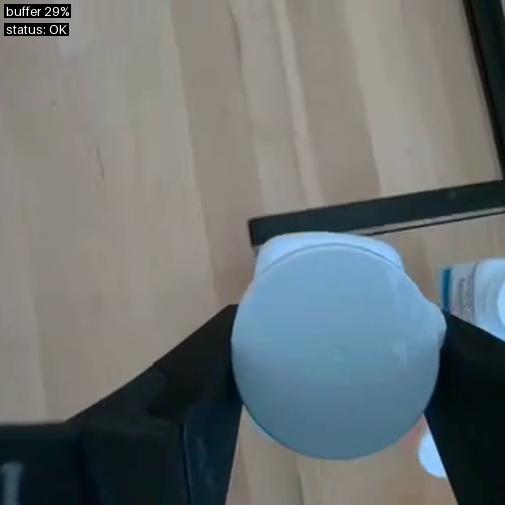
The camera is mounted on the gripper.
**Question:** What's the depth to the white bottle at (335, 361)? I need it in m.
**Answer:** 0.083

